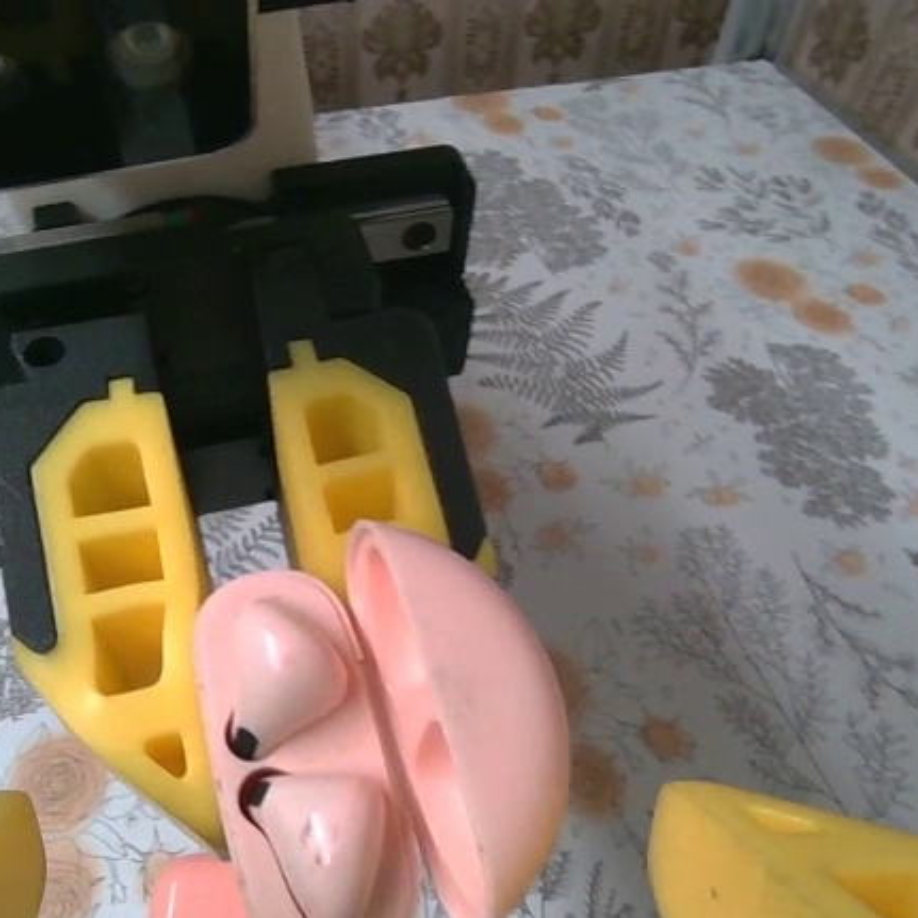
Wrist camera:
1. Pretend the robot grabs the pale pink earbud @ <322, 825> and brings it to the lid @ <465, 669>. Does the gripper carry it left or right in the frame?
right
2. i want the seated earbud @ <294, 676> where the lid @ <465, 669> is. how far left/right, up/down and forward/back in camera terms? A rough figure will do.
right: 2 centimetres / up: 0 centimetres / back: 1 centimetre
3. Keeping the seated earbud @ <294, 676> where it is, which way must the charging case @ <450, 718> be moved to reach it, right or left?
left
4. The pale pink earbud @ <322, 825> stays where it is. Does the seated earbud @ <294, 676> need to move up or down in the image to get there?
down
